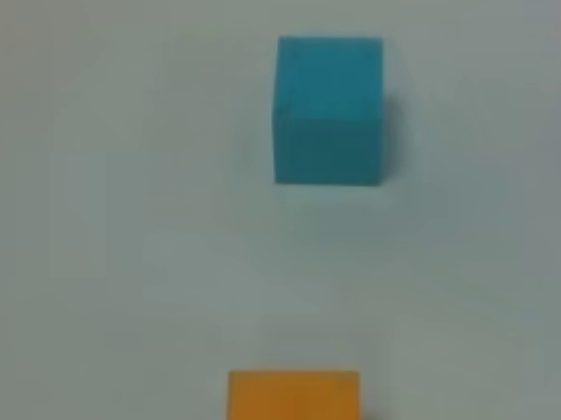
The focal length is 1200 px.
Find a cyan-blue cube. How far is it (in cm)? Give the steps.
Position in the image: (330, 86)
Endpoints: (329, 38), (329, 183)
Span in pixels = 183 − 38 = 145 px
Real span ≈ 4.8 cm
Depth = focal length × real span ÷ span in pixels = 1200 × 4.8 ÷ 145 = 39.7 cm
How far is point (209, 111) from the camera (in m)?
0.434
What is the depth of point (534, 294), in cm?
38.9
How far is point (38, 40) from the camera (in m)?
0.453
